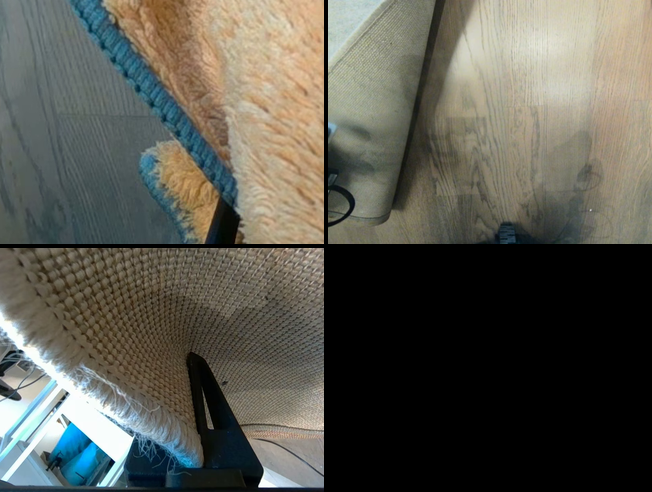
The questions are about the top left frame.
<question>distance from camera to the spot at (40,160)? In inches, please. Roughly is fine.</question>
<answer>19</answer>
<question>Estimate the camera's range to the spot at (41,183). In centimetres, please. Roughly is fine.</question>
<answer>49</answer>
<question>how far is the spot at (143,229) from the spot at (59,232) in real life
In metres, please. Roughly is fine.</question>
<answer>0.08</answer>
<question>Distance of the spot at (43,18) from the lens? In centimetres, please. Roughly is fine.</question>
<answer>44</answer>
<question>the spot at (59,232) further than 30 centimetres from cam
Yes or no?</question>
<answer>yes</answer>
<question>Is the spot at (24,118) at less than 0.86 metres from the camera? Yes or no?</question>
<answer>yes</answer>
